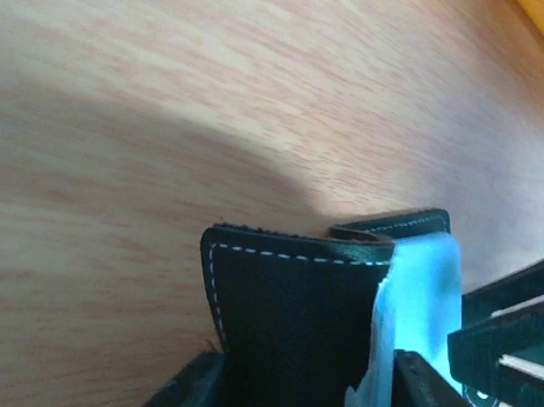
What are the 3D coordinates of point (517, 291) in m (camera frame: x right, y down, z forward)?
(0.095, 0.034, 0.170)

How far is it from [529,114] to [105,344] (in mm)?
246

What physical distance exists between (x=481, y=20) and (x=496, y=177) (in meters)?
0.073

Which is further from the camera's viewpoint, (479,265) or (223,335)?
(479,265)

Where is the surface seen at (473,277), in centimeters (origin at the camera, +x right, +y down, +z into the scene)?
(9.0, 3.3, 19.7)

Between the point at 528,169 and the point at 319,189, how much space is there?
0.558ft

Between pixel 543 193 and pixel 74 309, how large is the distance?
264 millimetres

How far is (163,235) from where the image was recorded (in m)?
0.100

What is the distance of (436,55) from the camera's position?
0.586 feet

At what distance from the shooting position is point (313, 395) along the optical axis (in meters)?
0.085

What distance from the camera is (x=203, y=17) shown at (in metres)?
0.108

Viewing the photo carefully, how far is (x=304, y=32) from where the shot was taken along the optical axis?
12.9 cm

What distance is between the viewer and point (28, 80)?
0.275 feet

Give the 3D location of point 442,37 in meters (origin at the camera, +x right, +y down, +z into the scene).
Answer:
(0.069, -0.067, 0.182)

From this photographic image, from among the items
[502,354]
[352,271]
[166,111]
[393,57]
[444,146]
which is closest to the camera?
[352,271]

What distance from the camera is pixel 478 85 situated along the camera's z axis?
204mm

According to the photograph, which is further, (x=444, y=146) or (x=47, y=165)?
(x=444, y=146)

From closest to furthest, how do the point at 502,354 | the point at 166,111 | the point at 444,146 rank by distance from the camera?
1. the point at 166,111
2. the point at 502,354
3. the point at 444,146

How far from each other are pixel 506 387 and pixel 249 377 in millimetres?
94

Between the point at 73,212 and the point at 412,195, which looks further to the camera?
the point at 412,195

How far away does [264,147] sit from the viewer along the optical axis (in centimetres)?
11.9

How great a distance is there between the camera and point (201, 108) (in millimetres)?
107
